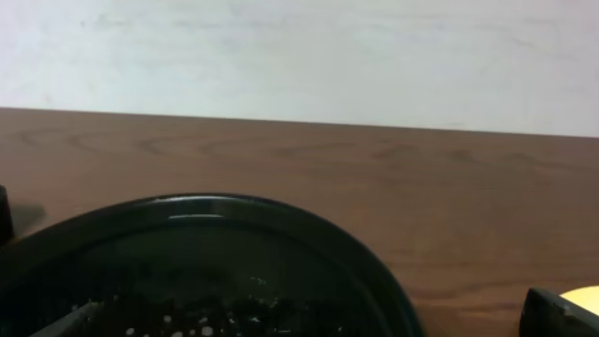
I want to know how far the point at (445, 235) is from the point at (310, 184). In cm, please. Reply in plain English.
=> Close to 15.7 cm.
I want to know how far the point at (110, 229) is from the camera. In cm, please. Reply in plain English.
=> About 38.8 cm.
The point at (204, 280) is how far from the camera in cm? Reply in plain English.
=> The camera is 34.0 cm from the point at (204, 280).
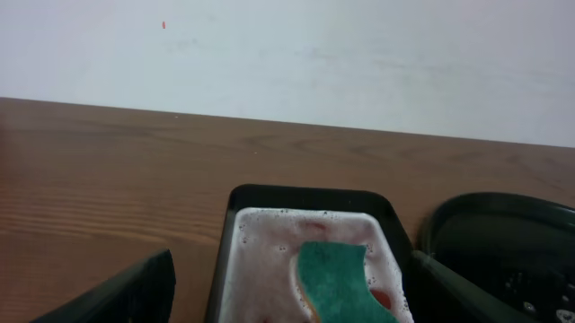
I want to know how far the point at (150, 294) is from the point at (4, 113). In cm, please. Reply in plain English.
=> Close to 66.2 cm.
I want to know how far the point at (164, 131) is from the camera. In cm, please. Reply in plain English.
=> About 52.5 cm.
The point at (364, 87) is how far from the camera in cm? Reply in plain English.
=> The camera is 59.2 cm from the point at (364, 87).
